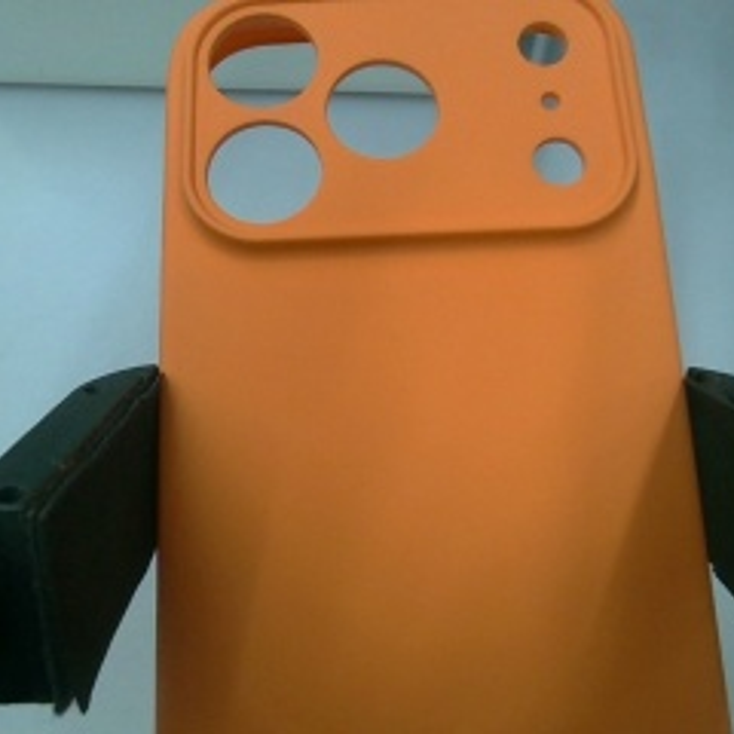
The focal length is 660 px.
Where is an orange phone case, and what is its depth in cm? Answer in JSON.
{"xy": [435, 570], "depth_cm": 7.8}
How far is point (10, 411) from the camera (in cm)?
22.8
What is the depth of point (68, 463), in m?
0.07
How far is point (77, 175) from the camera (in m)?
0.28
